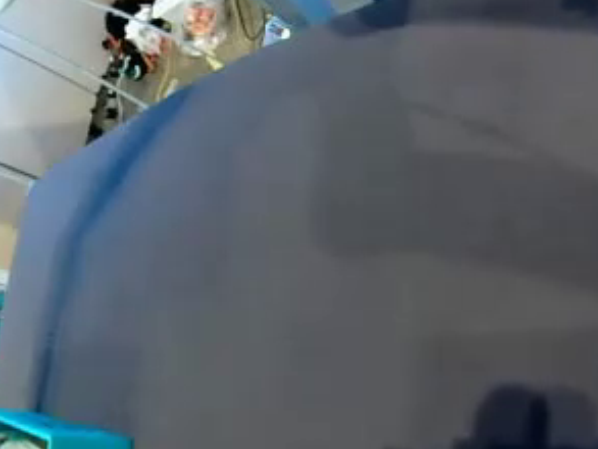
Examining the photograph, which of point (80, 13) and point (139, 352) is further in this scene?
point (80, 13)

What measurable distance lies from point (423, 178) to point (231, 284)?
0.905 ft

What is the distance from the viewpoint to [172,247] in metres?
0.64

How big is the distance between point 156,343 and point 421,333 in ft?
1.26

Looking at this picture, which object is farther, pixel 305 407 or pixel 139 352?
pixel 139 352

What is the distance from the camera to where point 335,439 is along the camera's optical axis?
40.0 cm

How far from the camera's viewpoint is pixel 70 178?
96.2 cm

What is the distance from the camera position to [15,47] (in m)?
2.14

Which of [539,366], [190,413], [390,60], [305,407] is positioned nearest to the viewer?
[539,366]

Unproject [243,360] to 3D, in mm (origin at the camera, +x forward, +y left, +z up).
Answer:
(497, 64, -162)

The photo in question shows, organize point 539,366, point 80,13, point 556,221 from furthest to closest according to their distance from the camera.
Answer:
point 80,13
point 556,221
point 539,366

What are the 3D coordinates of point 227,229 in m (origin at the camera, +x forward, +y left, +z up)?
(0.594, 0.098, -0.007)

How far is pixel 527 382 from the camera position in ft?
1.09

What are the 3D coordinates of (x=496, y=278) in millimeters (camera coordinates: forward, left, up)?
(386, -193, -41)

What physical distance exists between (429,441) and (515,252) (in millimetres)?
196

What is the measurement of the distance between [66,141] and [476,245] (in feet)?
8.60

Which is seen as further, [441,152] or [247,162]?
[247,162]

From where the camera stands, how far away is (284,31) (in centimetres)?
137.6

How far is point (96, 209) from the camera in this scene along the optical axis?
827mm

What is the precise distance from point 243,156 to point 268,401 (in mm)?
349

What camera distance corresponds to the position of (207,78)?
2.513 feet

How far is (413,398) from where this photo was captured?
0.38 meters

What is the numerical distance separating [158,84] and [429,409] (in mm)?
2559
